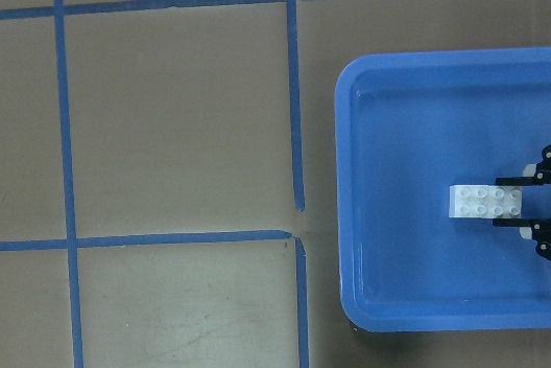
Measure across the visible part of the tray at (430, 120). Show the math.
True span ≈ 26.1 cm
Opposite edges: (470, 51), (479, 328)
Span in pixels = √((479 - 470)² + (328 - 51)²) = 277 px
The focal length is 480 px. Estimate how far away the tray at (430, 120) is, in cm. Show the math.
Distance from the camera = focal length × true span / span in pixels = 480 × 26.1 / 277 = 45.2 cm
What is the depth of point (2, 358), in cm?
52.1
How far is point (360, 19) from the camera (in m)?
0.49
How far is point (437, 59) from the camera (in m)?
0.45
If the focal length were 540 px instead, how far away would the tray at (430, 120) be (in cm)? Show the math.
Distance from the camera = focal length × true span / span in pixels = 540 × 26.1 / 277 = 50.9 cm
